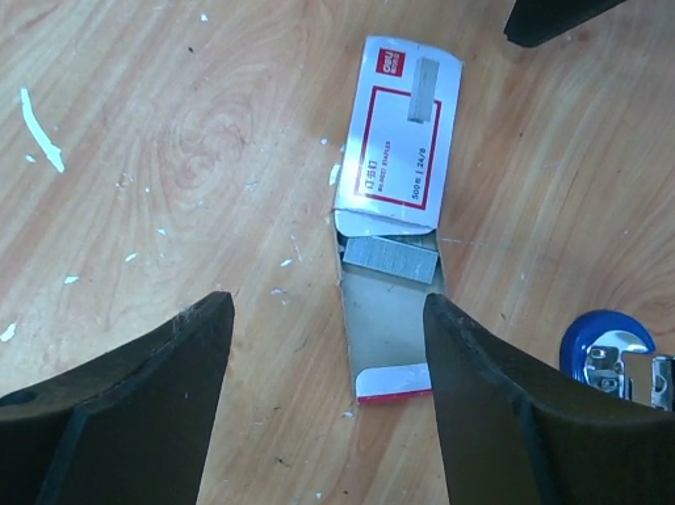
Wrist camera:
What's the as-the-crow-flies distance from the spot at pixel (188, 451) to the spot at pixel (268, 416)?
a: 3.4 cm
b: 14.9 cm
c: 1.7 cm
d: 7.2 cm
d
What is the distance between the camera and the spot at pixel (254, 264)?
a: 11.3 cm
b: 18.7 cm
c: 4.2 cm
d: 6.9 cm
b
What's the 3D distance the spot at pixel (455, 260) to the spot at pixel (304, 297)?
a: 11.0 cm
b: 3.2 cm
c: 5.9 cm
c
